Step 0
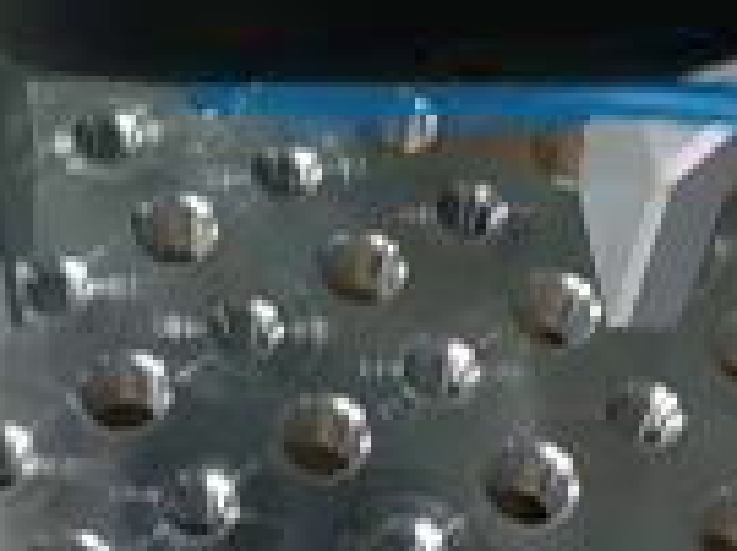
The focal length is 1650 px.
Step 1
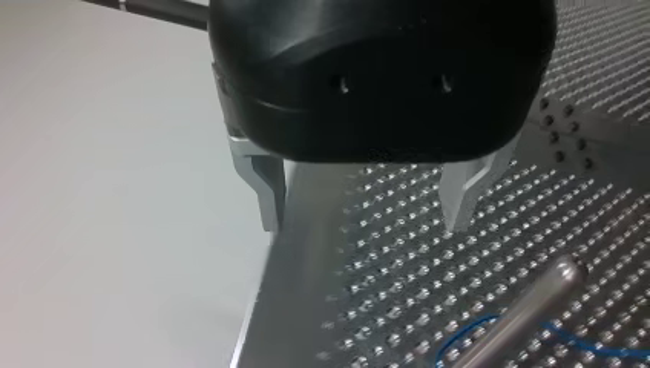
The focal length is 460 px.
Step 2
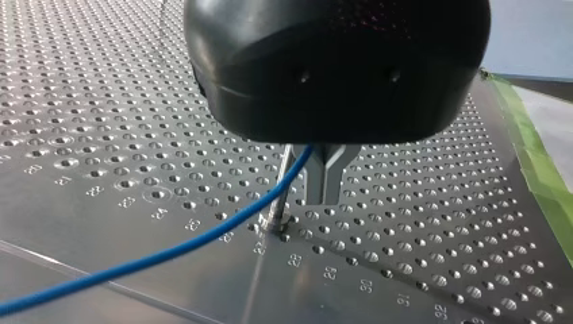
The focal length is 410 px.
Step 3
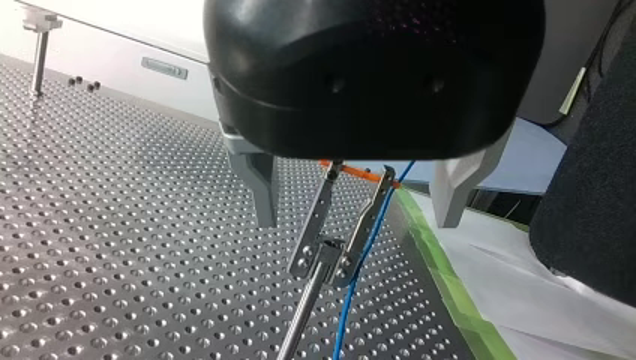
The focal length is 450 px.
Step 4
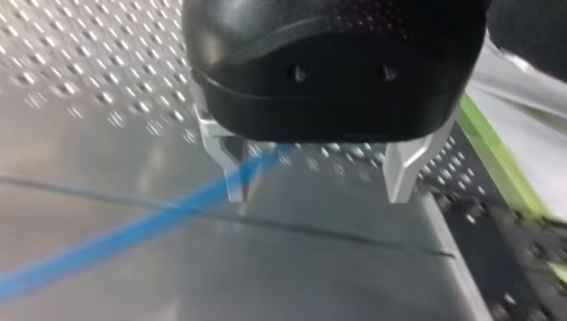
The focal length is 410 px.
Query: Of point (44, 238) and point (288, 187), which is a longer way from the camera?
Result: Point (288, 187)
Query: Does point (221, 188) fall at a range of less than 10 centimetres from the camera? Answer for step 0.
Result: Nope
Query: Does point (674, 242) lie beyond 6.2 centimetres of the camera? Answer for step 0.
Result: Yep
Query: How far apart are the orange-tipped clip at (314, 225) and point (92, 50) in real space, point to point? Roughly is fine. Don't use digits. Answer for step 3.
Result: One hundred eleven centimetres
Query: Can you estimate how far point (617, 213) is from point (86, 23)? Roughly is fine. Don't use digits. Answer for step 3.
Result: One hundred seventeen centimetres
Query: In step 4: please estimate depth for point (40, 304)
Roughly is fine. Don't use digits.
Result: Fifteen centimetres
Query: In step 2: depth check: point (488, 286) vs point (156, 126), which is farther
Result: Point (156, 126)
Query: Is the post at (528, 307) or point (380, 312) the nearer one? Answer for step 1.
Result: The post at (528, 307)
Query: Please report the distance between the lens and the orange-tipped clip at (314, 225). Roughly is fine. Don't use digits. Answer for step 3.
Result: Twenty-one centimetres
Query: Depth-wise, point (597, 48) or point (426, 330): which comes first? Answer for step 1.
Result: Point (426, 330)
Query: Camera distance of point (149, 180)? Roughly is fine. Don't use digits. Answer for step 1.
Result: Thirty-six centimetres
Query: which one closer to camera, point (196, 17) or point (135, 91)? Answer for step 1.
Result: Point (135, 91)
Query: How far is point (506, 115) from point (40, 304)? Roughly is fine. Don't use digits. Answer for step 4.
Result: Forty-eight centimetres
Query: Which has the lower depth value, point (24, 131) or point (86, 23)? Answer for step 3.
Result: Point (24, 131)
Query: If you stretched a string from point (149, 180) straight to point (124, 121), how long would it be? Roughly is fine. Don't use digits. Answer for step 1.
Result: Eight centimetres
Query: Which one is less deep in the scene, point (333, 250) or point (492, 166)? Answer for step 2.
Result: Point (333, 250)
